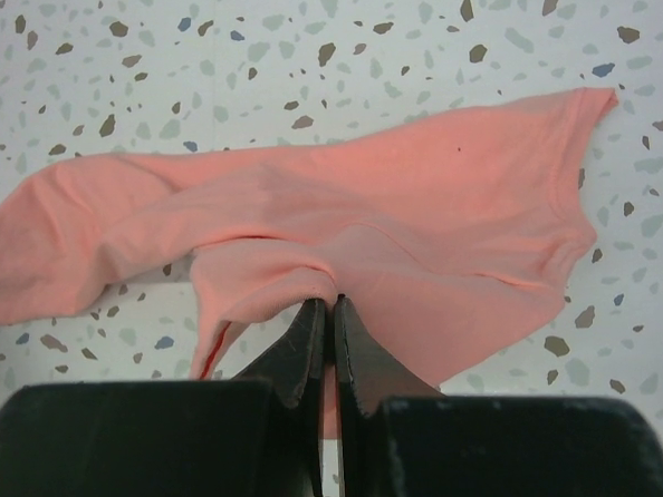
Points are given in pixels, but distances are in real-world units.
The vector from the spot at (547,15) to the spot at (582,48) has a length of 4.4 centimetres.
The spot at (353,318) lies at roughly 12.0 centimetres from the camera.
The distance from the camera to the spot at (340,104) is 41.2 centimetres.
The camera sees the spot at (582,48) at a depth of 39.0 centimetres.
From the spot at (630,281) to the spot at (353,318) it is 35.1 centimetres.
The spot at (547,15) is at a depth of 39.7 centimetres.
